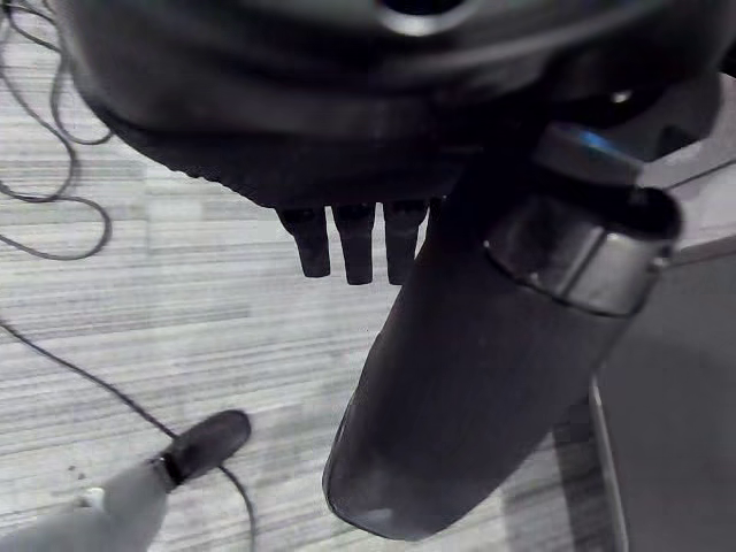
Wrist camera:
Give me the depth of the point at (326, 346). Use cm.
Its depth is about 67.2 cm.
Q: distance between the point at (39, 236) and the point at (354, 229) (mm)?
approx 730 mm
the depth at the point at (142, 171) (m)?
0.660 m or so.
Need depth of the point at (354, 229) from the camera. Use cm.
15.1 cm from the camera.
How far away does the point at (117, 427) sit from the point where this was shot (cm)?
The point at (117, 427) sits about 55.8 cm away.
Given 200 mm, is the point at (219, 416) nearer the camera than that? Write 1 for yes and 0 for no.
0
